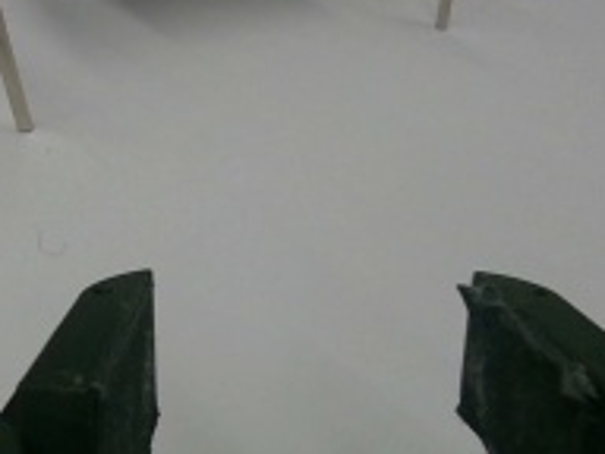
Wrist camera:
**How far away does point (256, 127) sit from the point where this was shot in mm?**
Approximately 281 mm.

**At what distance from the camera does point (36, 442) appear in mm?**
Maybe 68 mm.

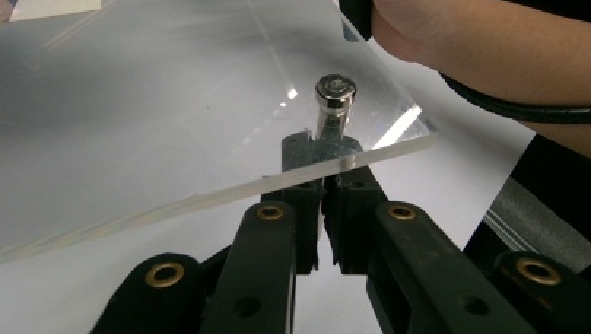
**How far away does point (582, 35) sit from the point where this was shot in mm?**
Approximately 206 mm.

**At what distance from the camera does point (407, 8) appear in mm?**
Maybe 213 mm.

